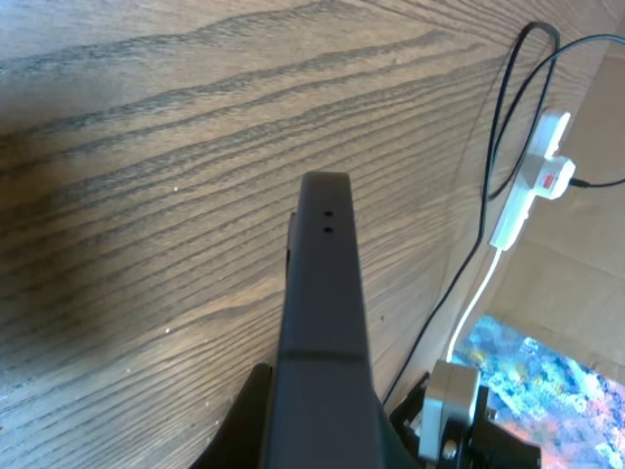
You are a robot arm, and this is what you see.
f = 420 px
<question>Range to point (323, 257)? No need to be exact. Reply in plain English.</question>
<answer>About 0.09 m.</answer>
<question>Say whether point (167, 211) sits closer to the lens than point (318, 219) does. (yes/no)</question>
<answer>No.</answer>
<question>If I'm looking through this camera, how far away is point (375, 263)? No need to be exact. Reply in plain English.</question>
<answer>0.31 m.</answer>
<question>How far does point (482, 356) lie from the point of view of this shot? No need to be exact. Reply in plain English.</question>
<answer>Looks like 1.11 m.</answer>
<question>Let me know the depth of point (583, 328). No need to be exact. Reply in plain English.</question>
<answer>Somewhere near 0.95 m.</answer>
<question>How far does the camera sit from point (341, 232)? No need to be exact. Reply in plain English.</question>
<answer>0.10 m, roughly.</answer>
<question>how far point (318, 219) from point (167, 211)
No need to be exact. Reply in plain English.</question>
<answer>Straight line: 0.06 m.</answer>
